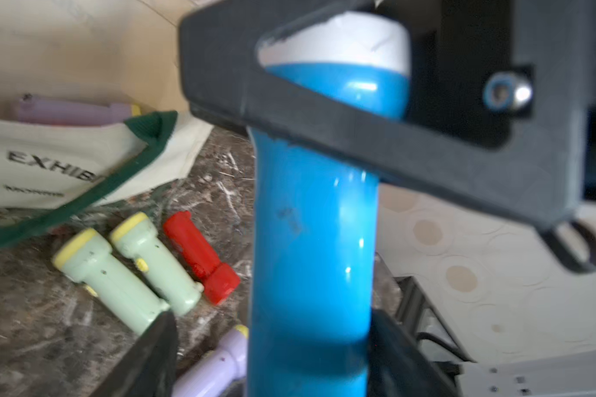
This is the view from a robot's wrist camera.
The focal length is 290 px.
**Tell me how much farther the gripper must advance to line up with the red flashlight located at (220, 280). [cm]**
20.1 cm

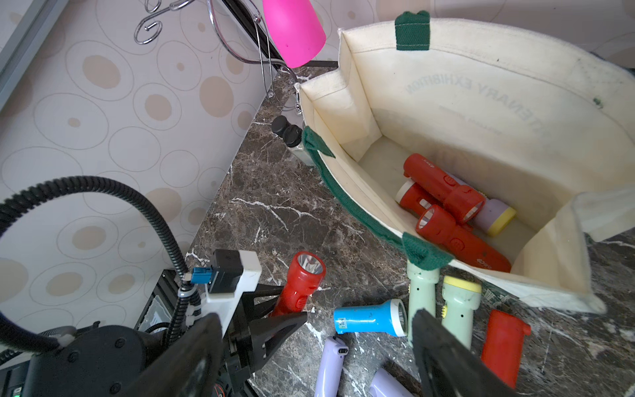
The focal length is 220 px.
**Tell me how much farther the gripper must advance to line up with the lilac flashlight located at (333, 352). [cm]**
15.7 cm

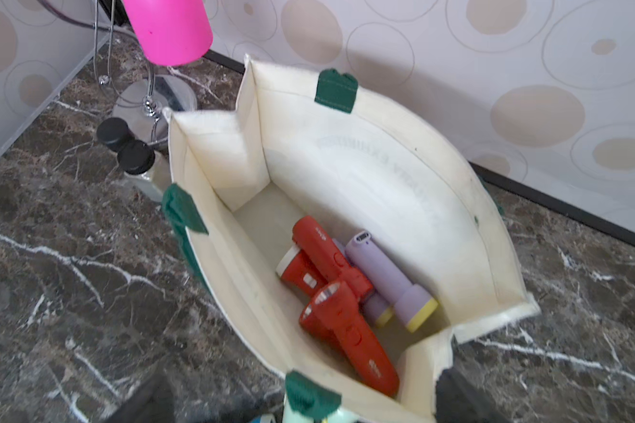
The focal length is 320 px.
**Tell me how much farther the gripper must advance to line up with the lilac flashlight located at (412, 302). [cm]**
21.8 cm

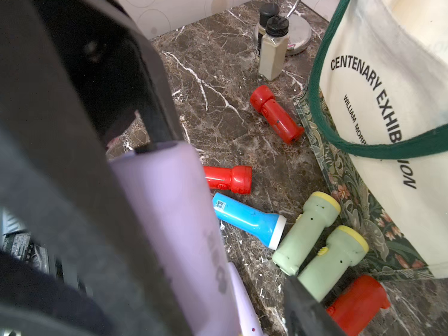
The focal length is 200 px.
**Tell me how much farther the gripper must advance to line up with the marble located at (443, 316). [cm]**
9.7 cm

